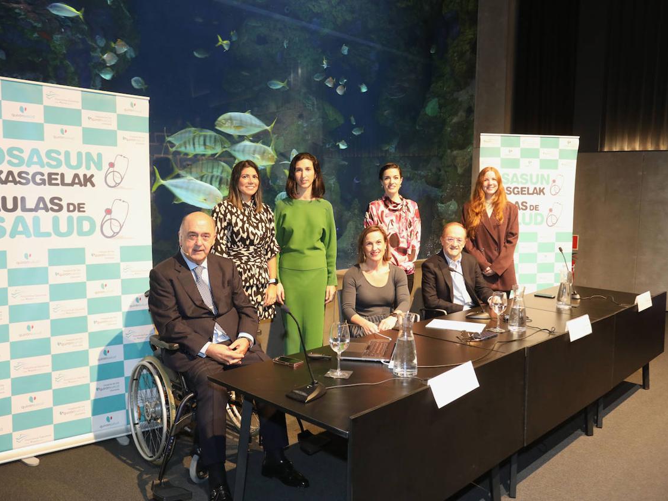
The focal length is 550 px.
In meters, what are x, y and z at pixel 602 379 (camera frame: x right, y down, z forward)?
(1.44, 0.69, 2.96)

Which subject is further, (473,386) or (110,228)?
(110,228)

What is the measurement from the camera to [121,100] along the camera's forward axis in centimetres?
285

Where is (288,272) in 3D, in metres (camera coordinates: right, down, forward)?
(-0.29, 0.14, 3.45)

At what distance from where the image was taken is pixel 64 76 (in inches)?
185

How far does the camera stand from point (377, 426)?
157cm

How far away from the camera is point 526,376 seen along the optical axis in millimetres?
2281

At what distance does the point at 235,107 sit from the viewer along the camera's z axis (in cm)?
581

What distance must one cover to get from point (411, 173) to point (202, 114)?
317 cm

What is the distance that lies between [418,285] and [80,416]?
399cm

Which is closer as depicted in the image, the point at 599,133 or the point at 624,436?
the point at 624,436

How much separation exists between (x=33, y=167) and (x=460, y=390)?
7.16ft

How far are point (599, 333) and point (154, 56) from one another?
14.9 ft

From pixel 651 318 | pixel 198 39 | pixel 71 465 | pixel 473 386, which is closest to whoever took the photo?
pixel 473 386

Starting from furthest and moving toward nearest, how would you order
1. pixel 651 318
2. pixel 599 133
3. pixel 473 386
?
pixel 599 133 > pixel 651 318 > pixel 473 386

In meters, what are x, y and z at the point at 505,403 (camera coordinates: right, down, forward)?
(0.67, 0.60, 2.16)

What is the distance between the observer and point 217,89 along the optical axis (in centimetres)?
567

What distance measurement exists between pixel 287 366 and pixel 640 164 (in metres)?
6.03

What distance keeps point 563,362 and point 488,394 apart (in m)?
0.70

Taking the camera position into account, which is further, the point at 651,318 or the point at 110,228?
the point at 651,318

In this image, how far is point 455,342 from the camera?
2.36 meters

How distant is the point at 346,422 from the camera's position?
152 centimetres

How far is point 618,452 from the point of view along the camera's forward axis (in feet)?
9.33
